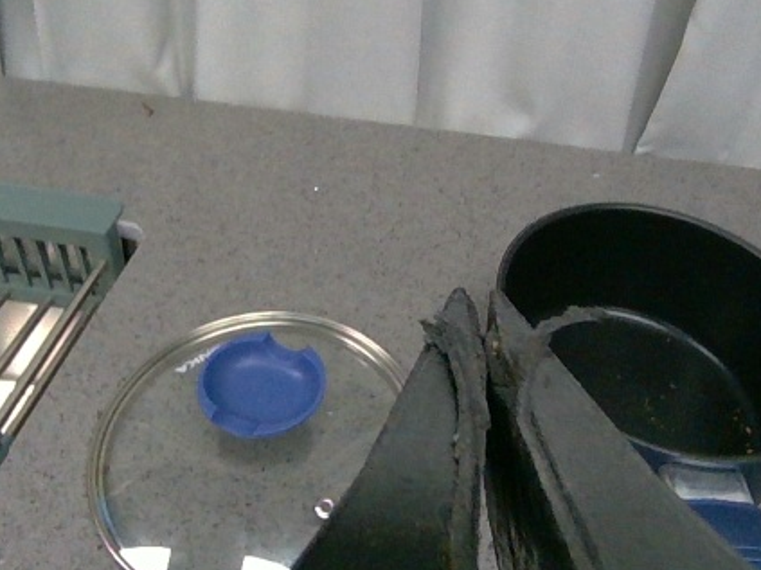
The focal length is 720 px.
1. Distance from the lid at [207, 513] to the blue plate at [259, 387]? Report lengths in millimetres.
65 mm.
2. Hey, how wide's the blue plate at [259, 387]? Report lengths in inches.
2.4 in.
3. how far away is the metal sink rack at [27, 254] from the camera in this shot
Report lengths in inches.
21.7 in.
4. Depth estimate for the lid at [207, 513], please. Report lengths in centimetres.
34.2 cm.
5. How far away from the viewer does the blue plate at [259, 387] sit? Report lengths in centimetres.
34.6 cm.
